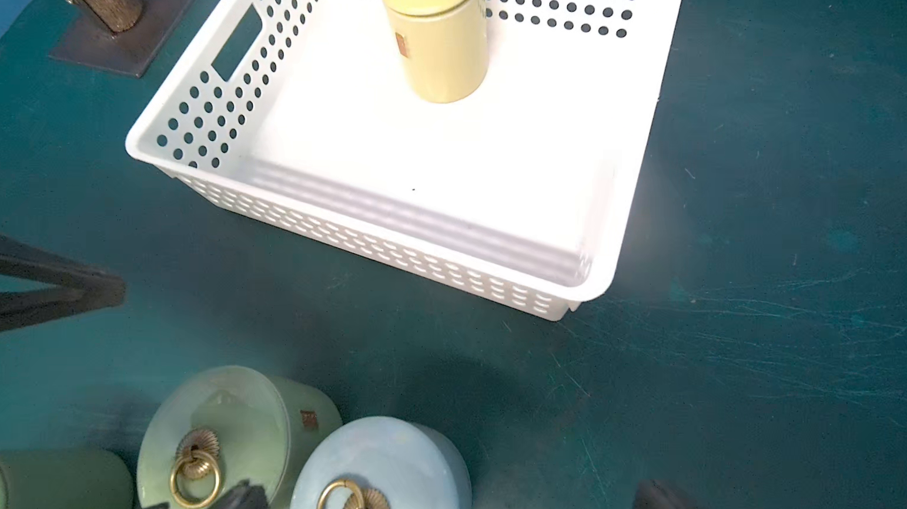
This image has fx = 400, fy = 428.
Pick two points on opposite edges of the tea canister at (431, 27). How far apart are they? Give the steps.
Physical size ≈ 7.3 cm
Opposite edges: (393, 30), (485, 23)
Apparent size = sqrt((485 - 393)^2 + (30 - 23)^2) = 92 px
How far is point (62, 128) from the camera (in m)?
0.415
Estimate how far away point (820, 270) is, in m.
0.277
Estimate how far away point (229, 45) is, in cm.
42.9
